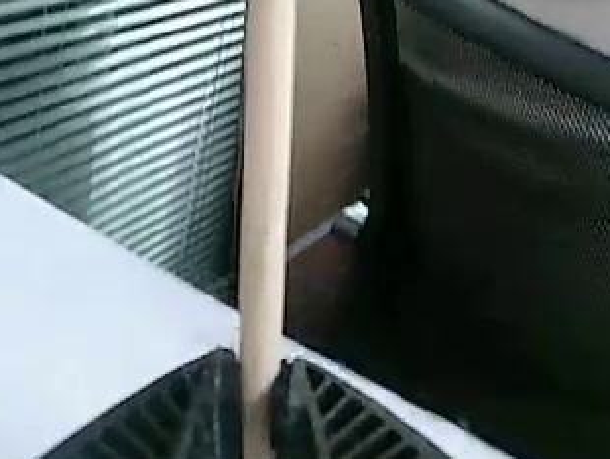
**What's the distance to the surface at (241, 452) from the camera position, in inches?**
5.3 in

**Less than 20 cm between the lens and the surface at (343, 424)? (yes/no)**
Yes

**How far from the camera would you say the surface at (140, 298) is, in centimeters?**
49.0 cm

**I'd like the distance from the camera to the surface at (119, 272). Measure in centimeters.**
50.3 cm

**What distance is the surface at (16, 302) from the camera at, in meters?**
0.468 m

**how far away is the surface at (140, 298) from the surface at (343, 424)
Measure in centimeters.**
38.7 cm

